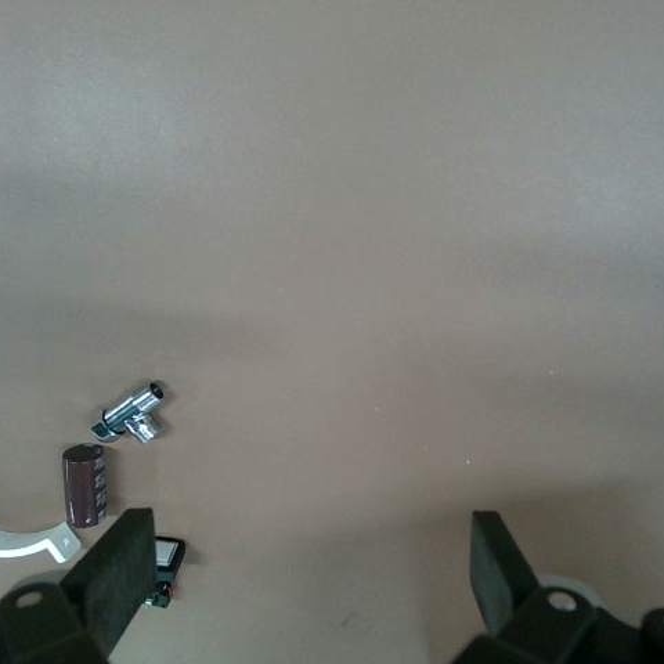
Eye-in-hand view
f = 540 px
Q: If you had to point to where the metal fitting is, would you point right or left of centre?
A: left
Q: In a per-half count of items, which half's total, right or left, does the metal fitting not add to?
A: right
